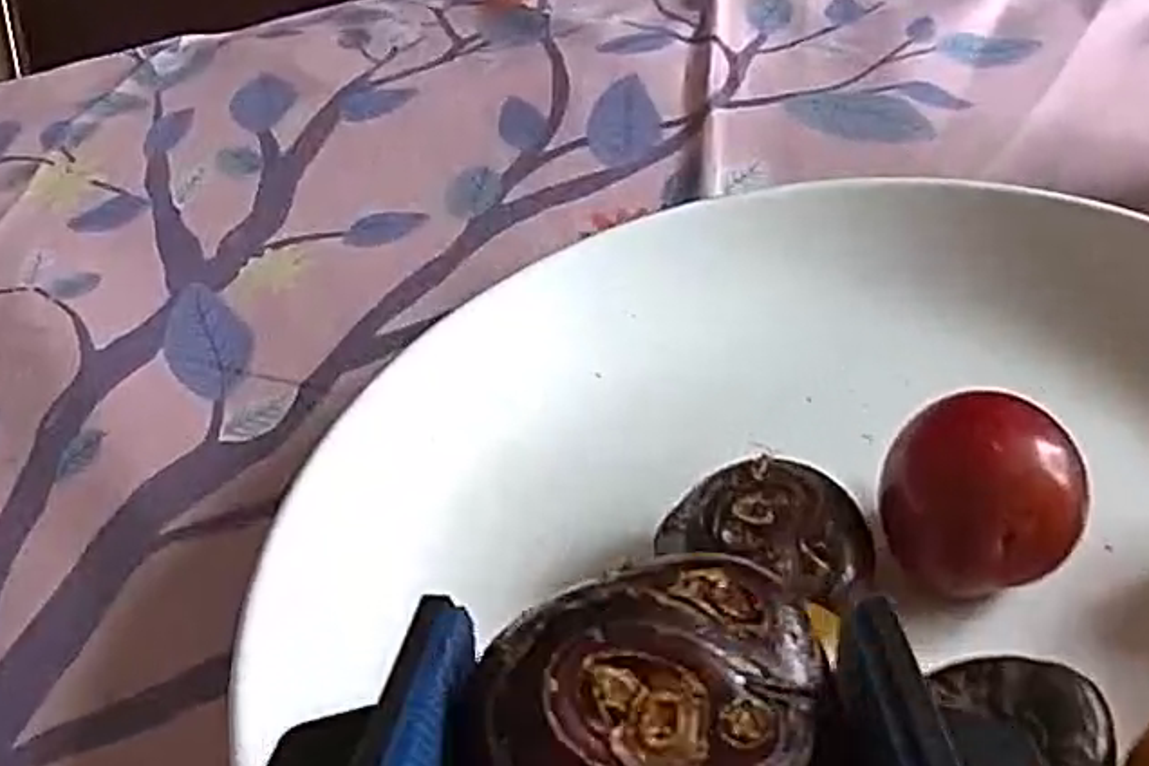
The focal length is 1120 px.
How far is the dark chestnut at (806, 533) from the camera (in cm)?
21.4
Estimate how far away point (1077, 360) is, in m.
0.261
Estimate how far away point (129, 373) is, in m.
0.291
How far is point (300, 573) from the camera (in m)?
0.196
